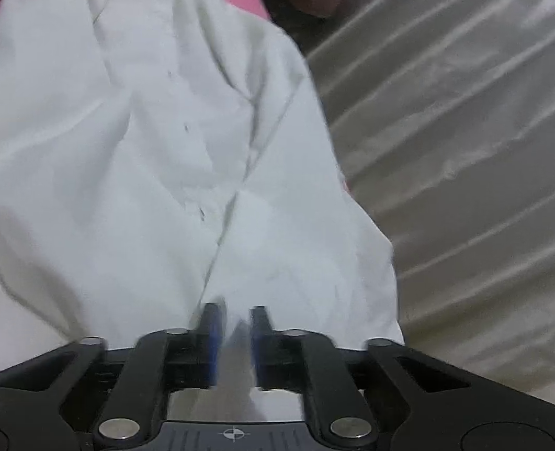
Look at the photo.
**How far from the camera would you say point column 409, row 164 is?**
110.7 centimetres or so.

**How far from the camera would you say point column 339, row 32 is?**
126.6 centimetres or so.

**How far from the camera would you say point column 552, row 272 is?**
80.8 centimetres or so.

